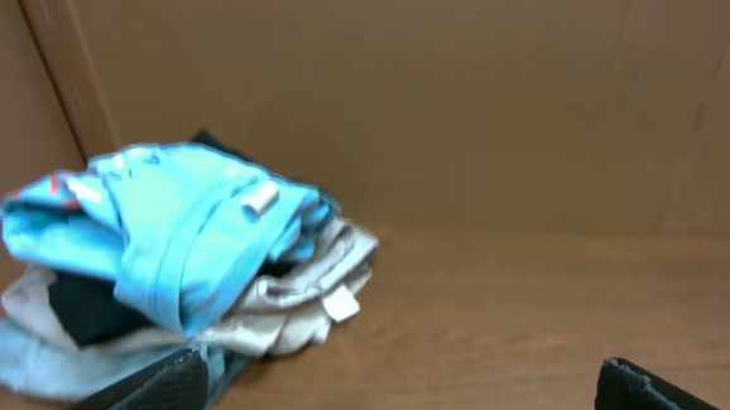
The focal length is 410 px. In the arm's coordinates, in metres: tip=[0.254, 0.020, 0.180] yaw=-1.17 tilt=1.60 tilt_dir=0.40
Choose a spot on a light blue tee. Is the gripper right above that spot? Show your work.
Light blue tee: pixel (177, 227)
Spot straight below the gripper: below the picture
Gap right in the picture ≈ -0.177 m
Gap up in the picture ≈ 0.218 m
Picture right, in the arm's axes = (cos(yaw), sin(yaw)) = (cos(-1.17), sin(-1.17)) = (0.390, -0.921)
Picture up, in the arm's axes = (-sin(yaw), cos(yaw)) = (0.921, 0.390)
Move = gap right × picture right + gap up × picture up = -0.177 × (0.390, -0.921) + 0.218 × (0.921, 0.390) = (0.132, 0.248) m
Goal = tip + move = (0.254, 0.020) + (0.132, 0.248) = (0.386, 0.268) m
Length of the move = √(0.132² + 0.248²) = 0.281 m
Lined up (within 0.02 m)? 0.281 ≥ 0.02, so no
